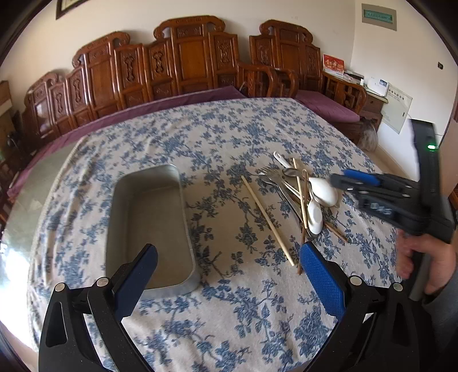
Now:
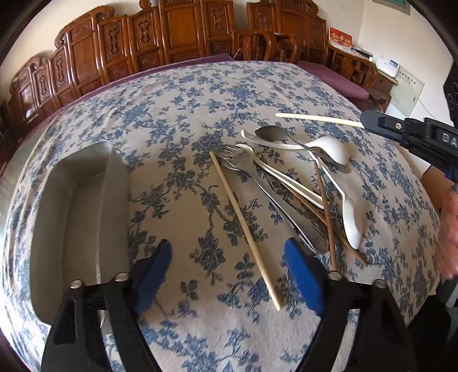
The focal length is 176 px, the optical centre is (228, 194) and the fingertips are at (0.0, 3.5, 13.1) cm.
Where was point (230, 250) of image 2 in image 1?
[259, 233]
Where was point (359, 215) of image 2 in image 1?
[340, 213]
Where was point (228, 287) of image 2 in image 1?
[261, 254]
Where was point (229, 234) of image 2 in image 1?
[258, 224]
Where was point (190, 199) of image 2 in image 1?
[231, 205]
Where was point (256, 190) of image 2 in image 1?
[271, 199]
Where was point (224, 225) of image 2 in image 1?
[254, 219]
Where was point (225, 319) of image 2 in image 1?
[260, 274]
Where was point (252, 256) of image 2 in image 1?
[274, 236]
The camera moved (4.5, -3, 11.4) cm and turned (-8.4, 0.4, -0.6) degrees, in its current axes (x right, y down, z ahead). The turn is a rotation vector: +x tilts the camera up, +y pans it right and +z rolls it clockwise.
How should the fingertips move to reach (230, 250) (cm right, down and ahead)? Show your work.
In image 1: (259, 233)
Lens distortion: small
With the camera's turn undone = (259, 233) rotated by (8.4, -0.4, 0.6) degrees = (257, 207)
Parallax in y = 207 - 250 = -43 px
Pixels from centre = 207 - 194 = 13 px
Depth = (focal length * move down - pixels from centre * move ahead) / parallax = (176 * (-3) - 13 * 11.4) / (-43) = (-528 - 148.2) / (-43) = -676.2 / (-43) = 15.7 cm
Right of the camera = (x - centre x) * depth / focal length = (230 - 228) * 15.7 / 176 = 0.2 cm
Down from the camera = (y - centre y) * depth / focal length = (250 - 194) * 15.7 / 176 = 5.0 cm
From the fingertips = (right, down, depth) - fingertips = (0.2, 5.0, 15.7) - (0.0, 3.5, 13.1) = (0.2, 1.5, 2.6) cm
Between the fingers? no
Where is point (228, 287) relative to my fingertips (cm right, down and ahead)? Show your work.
In image 1: (261, 254)
Lens distortion: too large to triangulate
Depth ~ 14.0 cm
Right of the camera ~ 0.0 cm
Down from the camera ~ 8.1 cm
From the fingertips = (right, down, depth) - fingertips = (0.0, 8.1, 14.0) - (0.0, 3.5, 13.1) = (0.0, 4.6, 0.9) cm
Between the fingers? no
